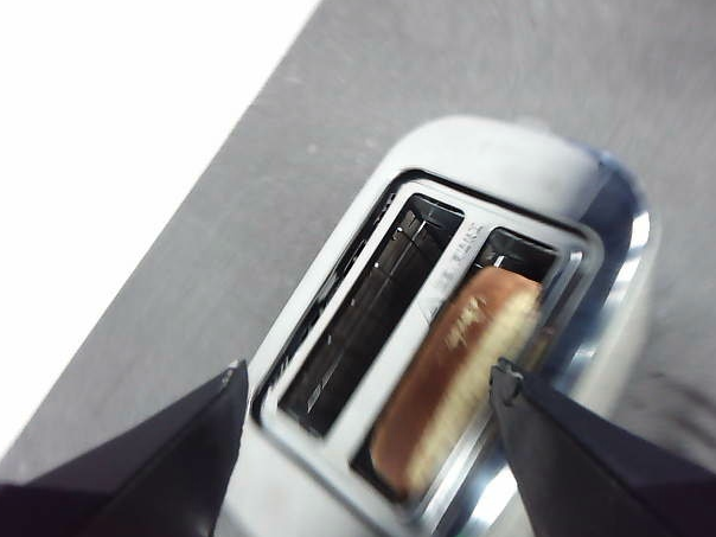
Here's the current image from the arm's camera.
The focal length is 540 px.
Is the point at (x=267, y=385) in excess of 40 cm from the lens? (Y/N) N
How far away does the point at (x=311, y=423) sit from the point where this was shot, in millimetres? ~285 mm
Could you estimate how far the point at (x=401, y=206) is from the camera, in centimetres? ~30.6 cm
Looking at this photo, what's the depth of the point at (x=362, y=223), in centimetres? ~31.3 cm
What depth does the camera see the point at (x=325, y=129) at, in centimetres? ~60.1 cm
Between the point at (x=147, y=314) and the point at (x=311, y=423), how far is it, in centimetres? ~39.9 cm
